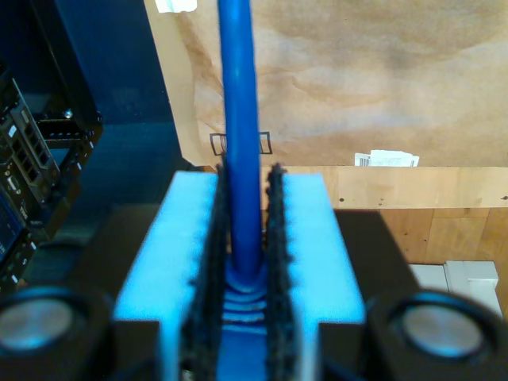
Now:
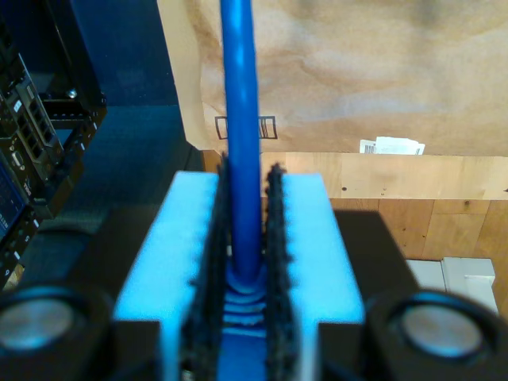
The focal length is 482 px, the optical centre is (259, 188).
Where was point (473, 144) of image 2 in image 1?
[467, 156]
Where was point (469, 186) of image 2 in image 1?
[466, 195]
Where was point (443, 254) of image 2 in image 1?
[445, 257]
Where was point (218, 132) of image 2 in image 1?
[213, 149]
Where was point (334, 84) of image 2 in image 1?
[327, 99]
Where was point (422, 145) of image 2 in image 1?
[417, 157]
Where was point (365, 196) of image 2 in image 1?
[363, 206]
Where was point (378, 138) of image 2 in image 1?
[372, 151]
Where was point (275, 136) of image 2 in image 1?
[269, 152]
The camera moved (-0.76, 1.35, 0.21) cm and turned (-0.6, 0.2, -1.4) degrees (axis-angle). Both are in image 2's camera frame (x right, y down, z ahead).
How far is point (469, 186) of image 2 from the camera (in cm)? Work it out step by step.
In image 1: (466, 195)
Lens distortion: small
With the camera's turn undone = (466, 195) rotated by (0.6, -0.2, 1.4) degrees = (464, 195)
Shift in y = 195 - 186 = 9 px, too small to triangulate
Depth: about 76.9 cm
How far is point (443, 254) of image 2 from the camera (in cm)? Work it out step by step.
In image 1: (445, 257)
Lens distortion: small
With the camera's turn undone = (445, 257) rotated by (0.6, -0.2, 1.4) degrees = (441, 256)
Shift in x = 441 - 443 = -2 px, too small to triangulate
Depth: about 219.3 cm
